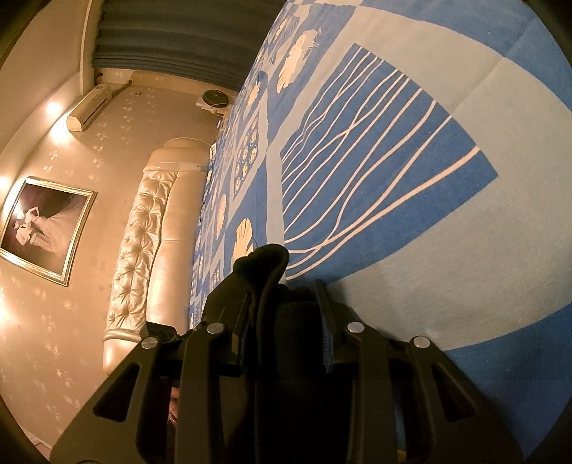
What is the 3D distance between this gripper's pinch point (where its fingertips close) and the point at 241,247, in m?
0.188

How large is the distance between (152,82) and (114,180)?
69.22 inches

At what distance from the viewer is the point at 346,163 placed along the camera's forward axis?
11.9 cm

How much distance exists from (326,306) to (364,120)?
0.100 m

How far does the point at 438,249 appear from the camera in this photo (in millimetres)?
62

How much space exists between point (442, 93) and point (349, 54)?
0.354 ft

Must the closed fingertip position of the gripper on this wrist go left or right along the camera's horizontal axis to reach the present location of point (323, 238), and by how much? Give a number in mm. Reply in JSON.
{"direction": "right", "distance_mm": 20}

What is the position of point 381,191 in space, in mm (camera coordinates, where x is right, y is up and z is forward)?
(42, 17, 91)

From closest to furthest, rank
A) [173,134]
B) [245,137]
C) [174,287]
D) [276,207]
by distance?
[276,207]
[245,137]
[174,287]
[173,134]

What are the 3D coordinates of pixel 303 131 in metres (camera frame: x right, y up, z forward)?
(0.015, 0.088, 0.181)

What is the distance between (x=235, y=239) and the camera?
1.139 feet

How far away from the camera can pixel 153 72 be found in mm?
1983

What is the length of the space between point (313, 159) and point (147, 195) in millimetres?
1658

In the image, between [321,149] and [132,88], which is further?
[132,88]

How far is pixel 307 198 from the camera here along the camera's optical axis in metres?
0.154

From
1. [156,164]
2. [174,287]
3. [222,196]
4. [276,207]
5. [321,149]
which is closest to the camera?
[321,149]

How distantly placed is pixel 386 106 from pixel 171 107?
2919 millimetres

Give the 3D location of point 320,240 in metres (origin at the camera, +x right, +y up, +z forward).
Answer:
(0.020, -0.006, 0.131)

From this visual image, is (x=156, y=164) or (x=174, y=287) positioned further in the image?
(x=156, y=164)

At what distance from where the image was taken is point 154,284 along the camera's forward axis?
1.110 m

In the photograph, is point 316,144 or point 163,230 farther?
point 163,230

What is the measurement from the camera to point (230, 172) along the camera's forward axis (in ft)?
1.873

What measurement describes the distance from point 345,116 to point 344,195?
5.6 centimetres

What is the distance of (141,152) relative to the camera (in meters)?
1.743

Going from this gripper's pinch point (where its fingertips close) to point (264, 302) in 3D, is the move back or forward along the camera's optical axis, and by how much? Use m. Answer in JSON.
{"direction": "back", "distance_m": 0.023}

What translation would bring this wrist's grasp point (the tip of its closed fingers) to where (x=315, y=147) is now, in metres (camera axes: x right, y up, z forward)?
(0.020, 0.099, 0.027)

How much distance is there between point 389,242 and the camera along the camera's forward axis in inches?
3.29
